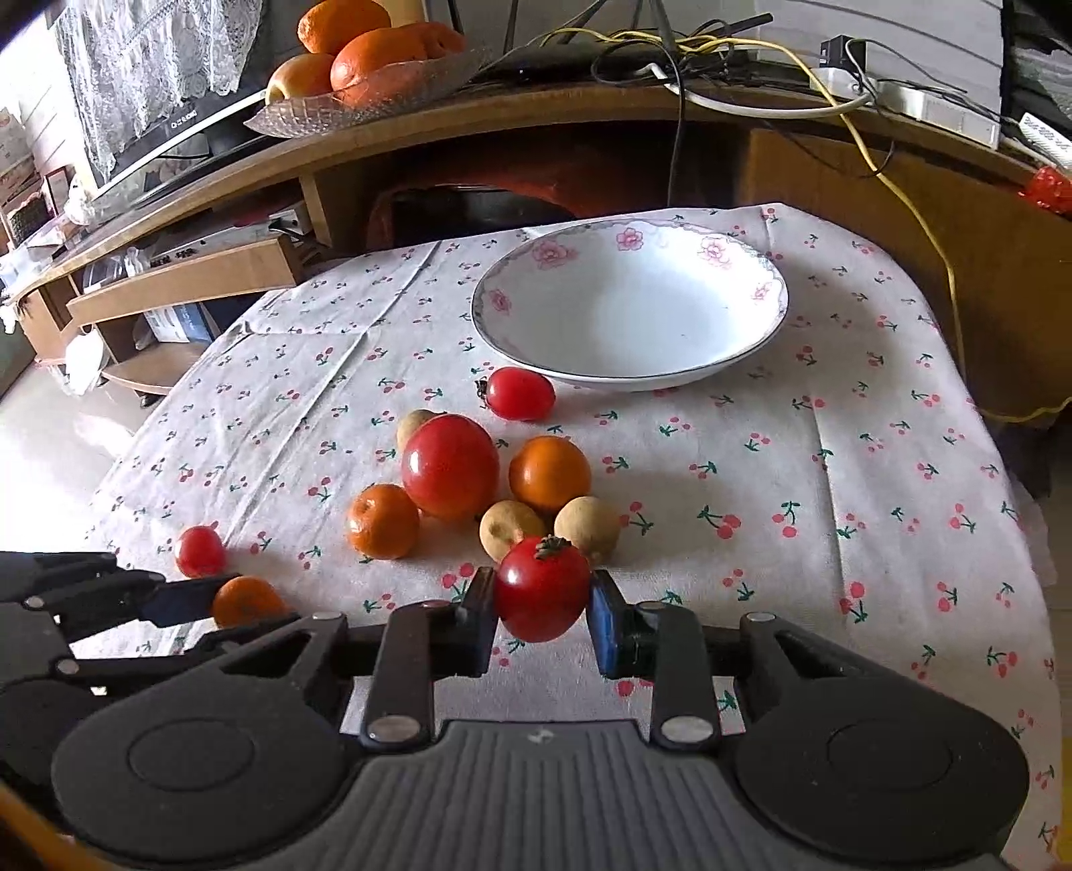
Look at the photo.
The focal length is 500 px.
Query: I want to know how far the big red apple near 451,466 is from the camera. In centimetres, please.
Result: 19.7 cm
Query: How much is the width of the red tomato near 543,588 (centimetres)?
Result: 2.9 cm
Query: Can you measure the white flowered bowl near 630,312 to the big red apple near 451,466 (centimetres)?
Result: 16.7 cm
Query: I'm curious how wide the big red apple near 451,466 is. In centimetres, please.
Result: 4.1 cm
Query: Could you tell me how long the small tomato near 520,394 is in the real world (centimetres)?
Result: 4.1 cm
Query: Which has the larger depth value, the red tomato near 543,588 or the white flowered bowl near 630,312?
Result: the white flowered bowl
